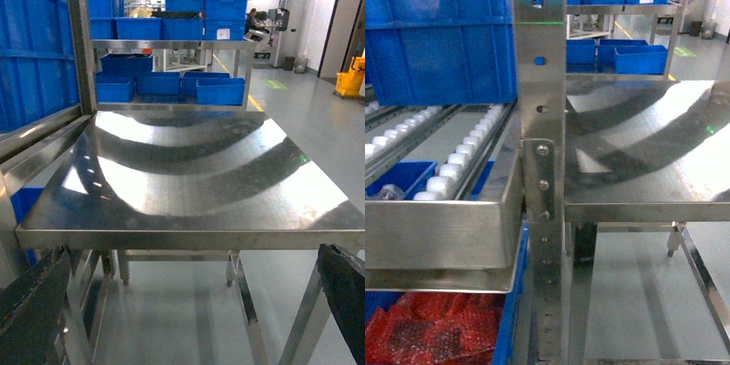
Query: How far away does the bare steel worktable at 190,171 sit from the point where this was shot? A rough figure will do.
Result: Roughly 63 cm
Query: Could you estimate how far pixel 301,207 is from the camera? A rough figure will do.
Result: Roughly 51 cm
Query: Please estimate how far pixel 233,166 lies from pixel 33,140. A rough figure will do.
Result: Roughly 42 cm
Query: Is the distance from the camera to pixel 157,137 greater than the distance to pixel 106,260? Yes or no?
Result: No
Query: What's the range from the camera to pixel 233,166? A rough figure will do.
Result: Roughly 65 cm
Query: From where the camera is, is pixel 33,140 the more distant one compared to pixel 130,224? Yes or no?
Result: Yes
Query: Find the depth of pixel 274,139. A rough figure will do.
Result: Roughly 80 cm
